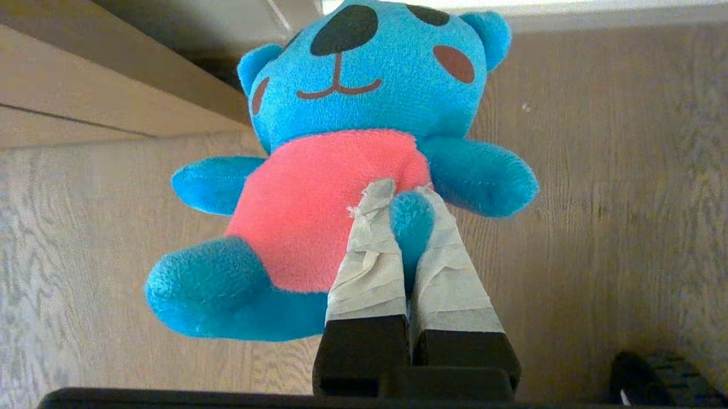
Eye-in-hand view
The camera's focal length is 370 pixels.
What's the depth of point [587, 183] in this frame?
542 mm
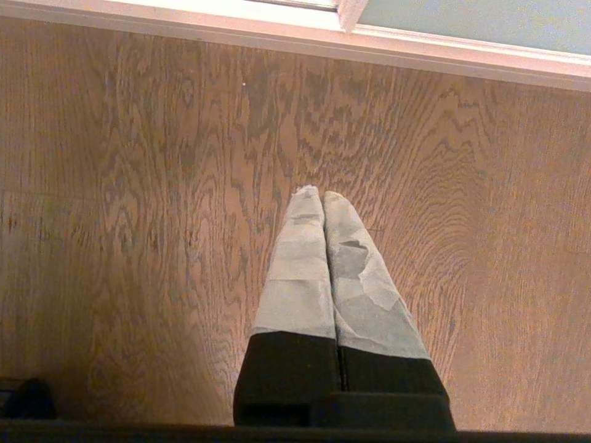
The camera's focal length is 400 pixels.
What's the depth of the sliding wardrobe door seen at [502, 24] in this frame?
392 mm
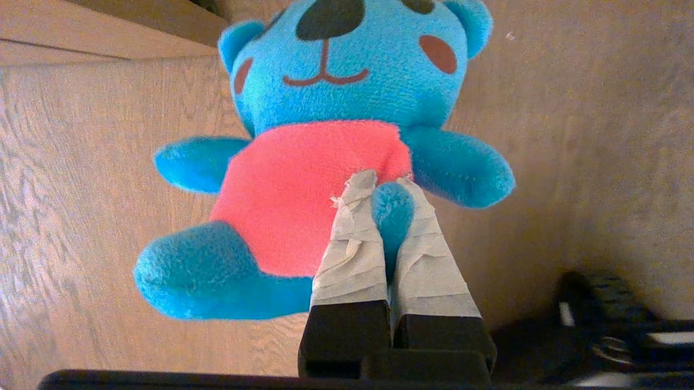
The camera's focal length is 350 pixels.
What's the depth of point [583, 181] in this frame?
557 mm
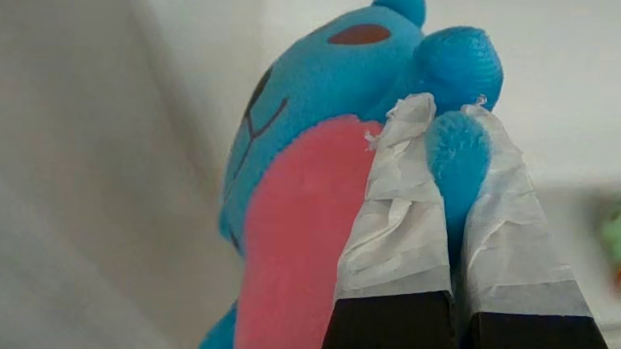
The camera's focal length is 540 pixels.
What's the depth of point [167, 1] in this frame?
320 mm
